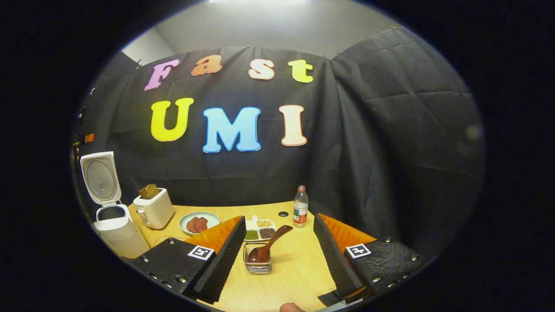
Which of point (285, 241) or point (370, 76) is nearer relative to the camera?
point (285, 241)

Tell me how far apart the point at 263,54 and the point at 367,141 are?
1.015m

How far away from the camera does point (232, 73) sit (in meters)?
0.739

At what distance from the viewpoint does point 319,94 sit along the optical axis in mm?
913

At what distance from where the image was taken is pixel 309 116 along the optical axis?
90.0 cm

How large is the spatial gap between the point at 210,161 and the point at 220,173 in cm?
10.2

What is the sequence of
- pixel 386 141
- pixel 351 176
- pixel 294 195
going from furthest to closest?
pixel 294 195, pixel 351 176, pixel 386 141

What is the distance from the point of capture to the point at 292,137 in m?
0.865

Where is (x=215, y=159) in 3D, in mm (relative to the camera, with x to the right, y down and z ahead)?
(-367, 6, 756)

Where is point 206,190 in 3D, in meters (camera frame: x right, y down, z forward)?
(-0.435, 0.221, 0.748)

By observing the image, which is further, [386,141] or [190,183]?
[190,183]

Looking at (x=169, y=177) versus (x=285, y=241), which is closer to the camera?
(x=285, y=241)

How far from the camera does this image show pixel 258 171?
830 mm

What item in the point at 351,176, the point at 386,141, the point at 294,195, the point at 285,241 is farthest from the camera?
the point at 294,195

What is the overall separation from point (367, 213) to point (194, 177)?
1.024 metres

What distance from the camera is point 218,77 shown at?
71.8 cm

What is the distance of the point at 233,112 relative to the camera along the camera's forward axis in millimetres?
768

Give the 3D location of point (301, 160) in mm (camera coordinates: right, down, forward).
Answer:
(152, 19, 903)

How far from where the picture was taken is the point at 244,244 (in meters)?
0.404

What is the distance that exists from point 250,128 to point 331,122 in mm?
536

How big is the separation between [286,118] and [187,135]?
2.053 feet

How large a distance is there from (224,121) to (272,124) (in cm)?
29.2

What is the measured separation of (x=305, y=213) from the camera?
52.8 cm
